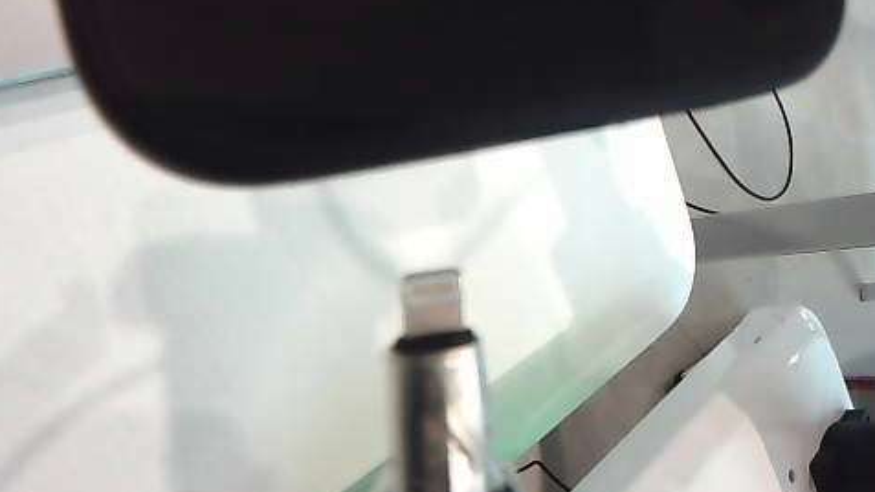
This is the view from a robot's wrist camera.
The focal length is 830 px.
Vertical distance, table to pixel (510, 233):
0.0 cm.
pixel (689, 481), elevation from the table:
3.9 cm.
